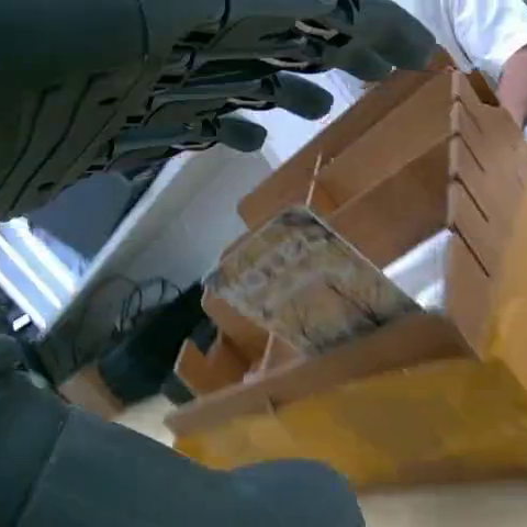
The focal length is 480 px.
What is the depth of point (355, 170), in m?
0.254
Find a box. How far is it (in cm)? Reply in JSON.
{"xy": [515, 331], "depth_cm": 13.9}
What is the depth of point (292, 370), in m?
0.173
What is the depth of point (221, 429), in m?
0.224
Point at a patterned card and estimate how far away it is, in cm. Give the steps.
Position in the image: (306, 280)
Opposite edges: (241, 235), (355, 335)
Apparent size = sqrt((355 - 241)**2 + (335 - 235)**2) = 152 px
Actual size ~ 4.8 cm
Depth = focal length * actual size / apparent size = 480 * 4.8 / 152 = 15.2 cm
